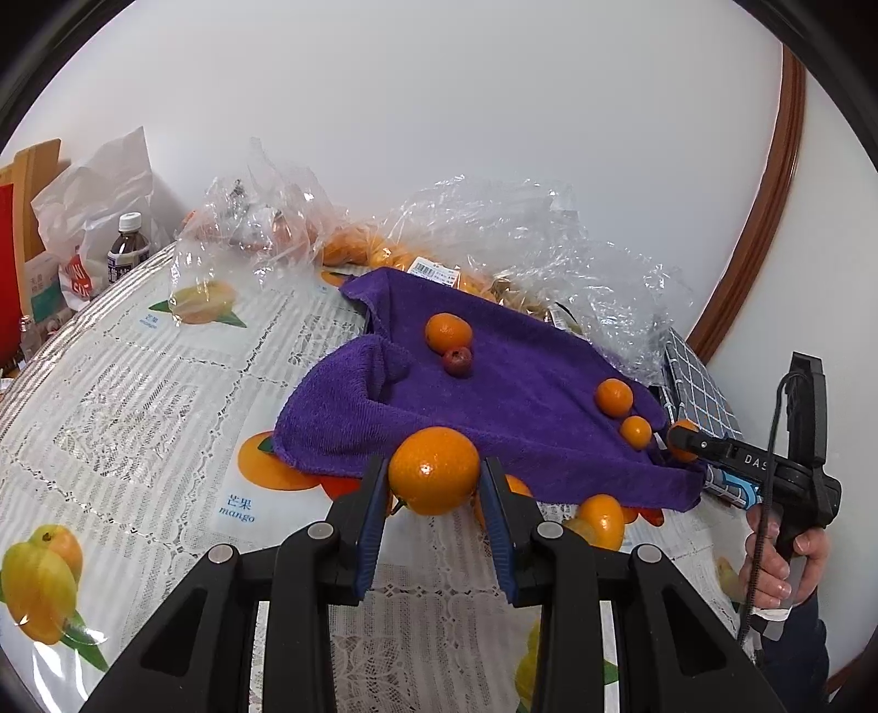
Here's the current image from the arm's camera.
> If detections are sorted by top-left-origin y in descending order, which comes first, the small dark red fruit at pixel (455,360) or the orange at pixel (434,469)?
the orange
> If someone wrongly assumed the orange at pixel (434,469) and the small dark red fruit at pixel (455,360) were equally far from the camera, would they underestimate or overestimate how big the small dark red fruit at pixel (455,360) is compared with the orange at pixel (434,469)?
underestimate
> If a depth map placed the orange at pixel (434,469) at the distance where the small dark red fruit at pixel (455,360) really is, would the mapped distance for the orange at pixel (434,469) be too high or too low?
too high
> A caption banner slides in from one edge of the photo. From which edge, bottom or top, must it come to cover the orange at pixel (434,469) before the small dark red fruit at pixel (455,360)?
bottom
